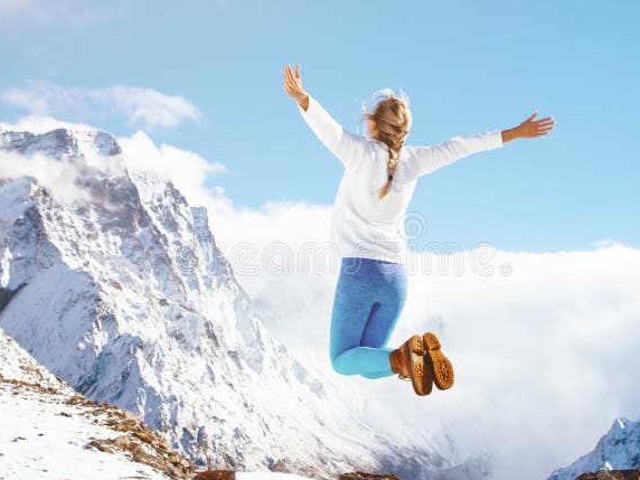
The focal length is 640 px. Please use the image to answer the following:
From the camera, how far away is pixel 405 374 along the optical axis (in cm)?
628

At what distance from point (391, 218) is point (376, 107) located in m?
1.26

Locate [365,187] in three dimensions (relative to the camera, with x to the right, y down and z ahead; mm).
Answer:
(493, -568, 6848)

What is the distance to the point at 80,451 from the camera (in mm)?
14852

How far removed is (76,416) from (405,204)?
45.3 ft

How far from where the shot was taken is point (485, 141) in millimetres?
7447

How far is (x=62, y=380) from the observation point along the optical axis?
30491 mm

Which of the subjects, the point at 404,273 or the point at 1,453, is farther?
the point at 1,453

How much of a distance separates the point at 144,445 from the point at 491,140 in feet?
43.1

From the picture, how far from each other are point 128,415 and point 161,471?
3.87 metres

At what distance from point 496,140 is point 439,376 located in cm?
295

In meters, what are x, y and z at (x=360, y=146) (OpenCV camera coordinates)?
(0.44, -1.00, 6.79)

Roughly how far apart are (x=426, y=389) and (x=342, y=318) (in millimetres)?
1270

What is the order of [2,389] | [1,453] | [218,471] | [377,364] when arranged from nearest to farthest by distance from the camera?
[377,364], [218,471], [1,453], [2,389]

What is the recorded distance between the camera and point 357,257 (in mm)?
6969

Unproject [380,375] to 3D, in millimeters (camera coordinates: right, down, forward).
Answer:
(663, 1458, 6854)

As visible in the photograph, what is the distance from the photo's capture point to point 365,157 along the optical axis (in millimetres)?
6764

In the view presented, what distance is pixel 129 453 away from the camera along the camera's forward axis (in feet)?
51.3

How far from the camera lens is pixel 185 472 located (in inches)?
630

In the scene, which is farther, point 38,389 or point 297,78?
point 38,389

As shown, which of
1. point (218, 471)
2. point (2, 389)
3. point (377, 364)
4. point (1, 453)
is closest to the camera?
point (377, 364)

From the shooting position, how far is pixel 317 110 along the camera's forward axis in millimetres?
6690

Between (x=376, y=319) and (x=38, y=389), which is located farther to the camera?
(x=38, y=389)
